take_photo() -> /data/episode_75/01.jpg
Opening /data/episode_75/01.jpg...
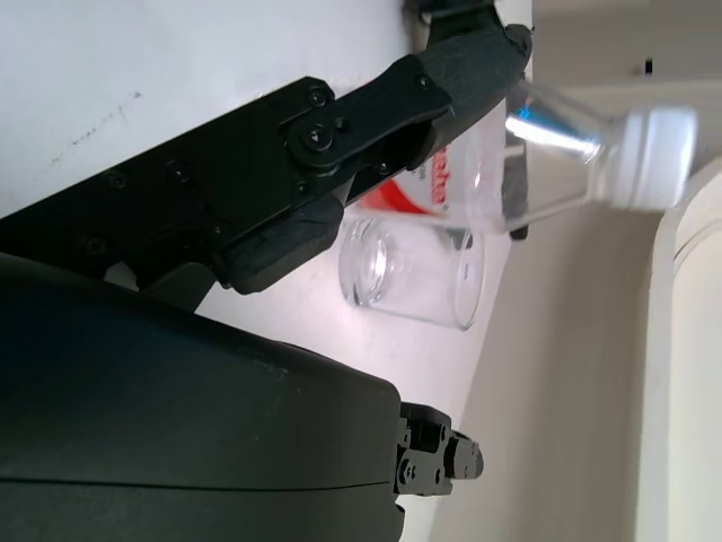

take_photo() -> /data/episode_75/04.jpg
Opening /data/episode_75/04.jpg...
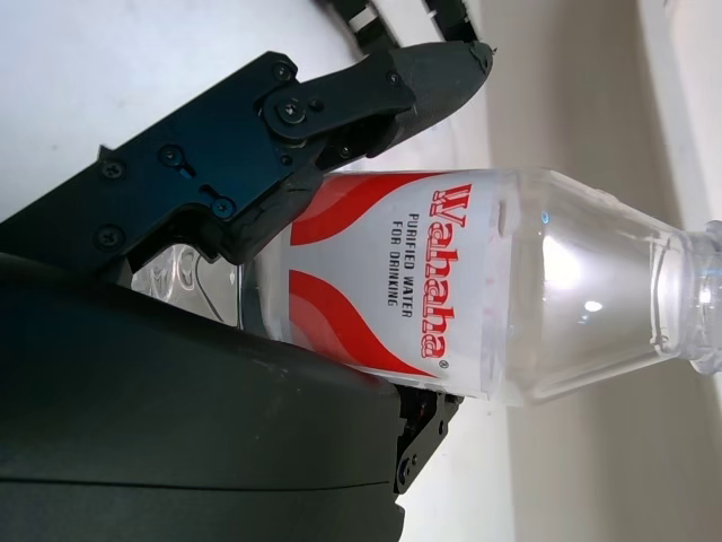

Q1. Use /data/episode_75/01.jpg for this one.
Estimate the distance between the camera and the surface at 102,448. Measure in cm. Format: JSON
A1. {"value_cm": 5}

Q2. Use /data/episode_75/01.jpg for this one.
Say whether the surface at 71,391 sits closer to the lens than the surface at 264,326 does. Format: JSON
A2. {"value": true}

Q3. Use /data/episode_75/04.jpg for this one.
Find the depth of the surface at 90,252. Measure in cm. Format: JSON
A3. {"value_cm": 6}

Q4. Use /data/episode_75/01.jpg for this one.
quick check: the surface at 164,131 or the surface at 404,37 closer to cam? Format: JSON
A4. {"value": "surface at 164,131"}

